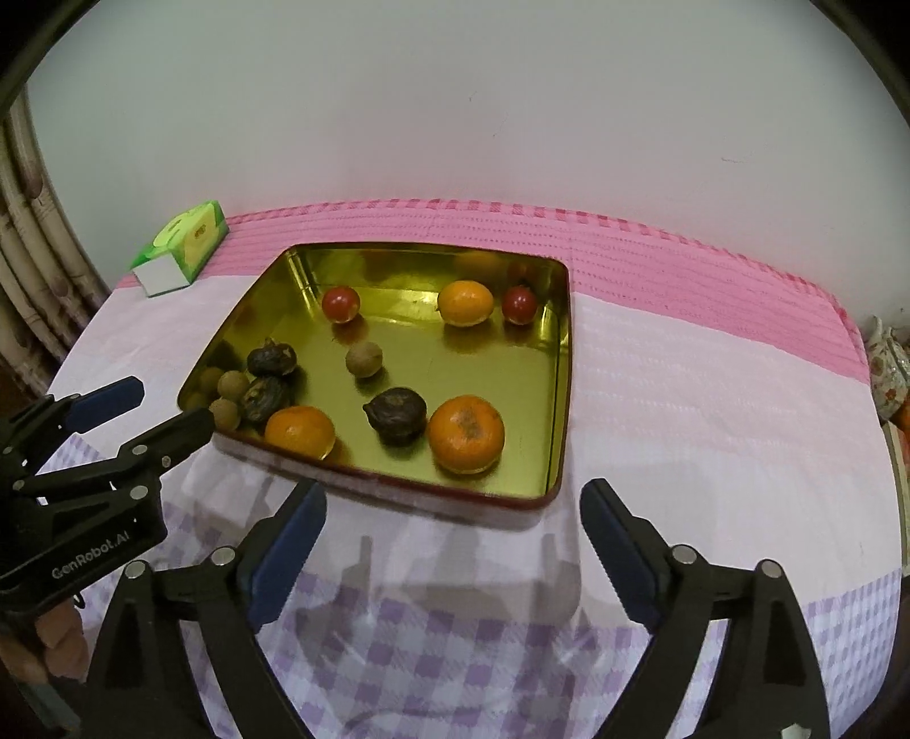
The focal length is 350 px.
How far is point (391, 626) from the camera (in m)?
0.148
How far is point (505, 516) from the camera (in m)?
0.178
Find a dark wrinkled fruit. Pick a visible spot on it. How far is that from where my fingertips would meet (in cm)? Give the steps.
Where the fingertips would meet: pixel (456, 482), depth ≈ 12.9 cm
Dark wrinkled fruit: pixel (396, 411), depth ≈ 19.5 cm
Forward = object depth - fingertip depth = 19.5 - 12.9 = 6.6 cm
Right of the fingertips ≈ -3.3 cm
Down from the fingertips ≈ -2.2 cm
Distance = sqrt(forward^2 + right^2 + down^2) = sqrt(6.6^2 + (-3.3)^2 + (-2.2)^2) = 7.7 cm
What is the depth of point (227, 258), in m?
0.364
